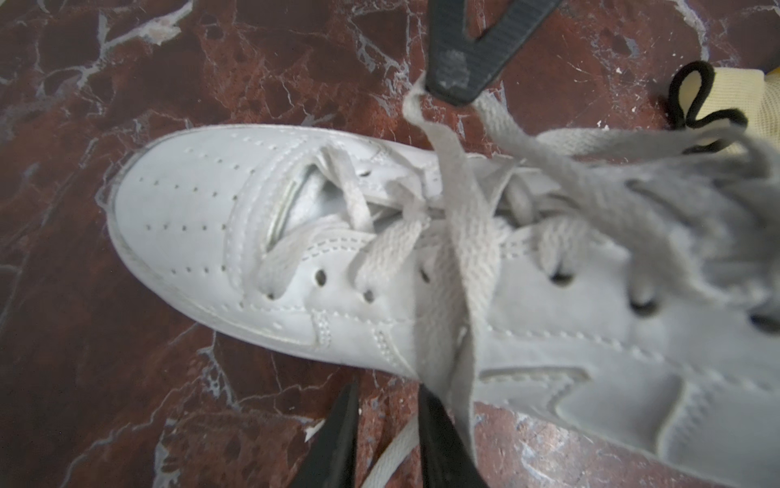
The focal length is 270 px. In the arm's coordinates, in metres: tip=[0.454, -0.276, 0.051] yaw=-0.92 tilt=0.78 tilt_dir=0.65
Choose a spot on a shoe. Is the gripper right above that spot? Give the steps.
Shoe: at (337, 321)
Where the gripper would land: (385, 383)
Gap right in the picture ≈ -0.013 m
Gap up in the picture ≈ 0.022 m
Picture right, in the arm's axes = (cos(yaw), sin(yaw)) = (cos(-0.92), sin(-0.92)) = (0.606, -0.796)
Picture up, in the arm's axes = (-sin(yaw), cos(yaw)) = (0.796, 0.606)
Move = gap right × picture right + gap up × picture up = -0.013 × (0.606, -0.796) + 0.022 × (0.796, 0.606) = (0.010, 0.024) m
Goal = tip + move = (0.454, -0.276) + (0.010, 0.024) = (0.464, -0.252) m
Length of the move = √(0.010² + 0.024²) = 0.026 m
Lined up (within 0.02 m)? 0.026 ≥ 0.02, so no
